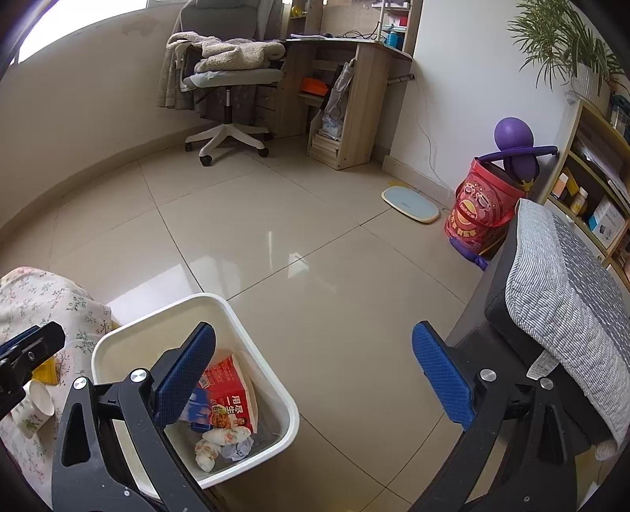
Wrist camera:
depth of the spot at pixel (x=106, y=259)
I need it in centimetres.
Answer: ~62.0 cm.
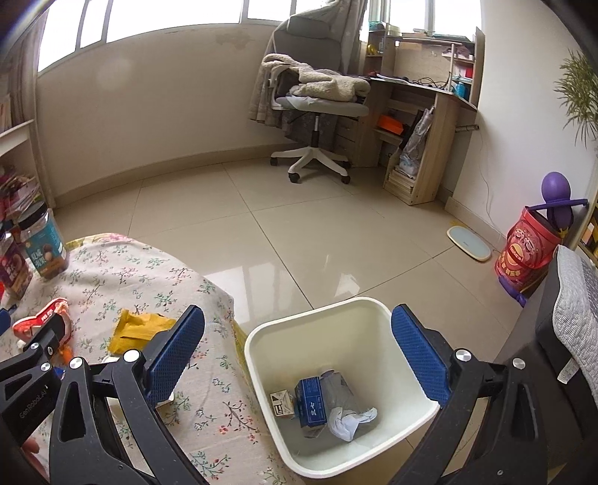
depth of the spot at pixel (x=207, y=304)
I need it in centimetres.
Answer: ~32.3 cm.
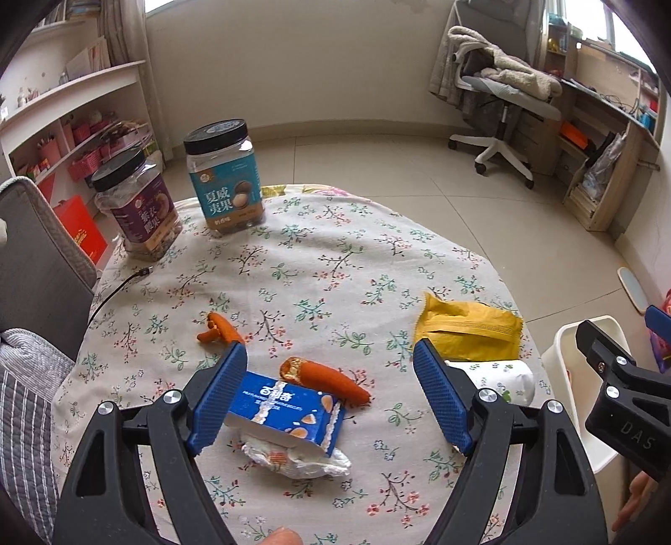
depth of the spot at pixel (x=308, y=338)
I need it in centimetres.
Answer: ~26.1 cm.
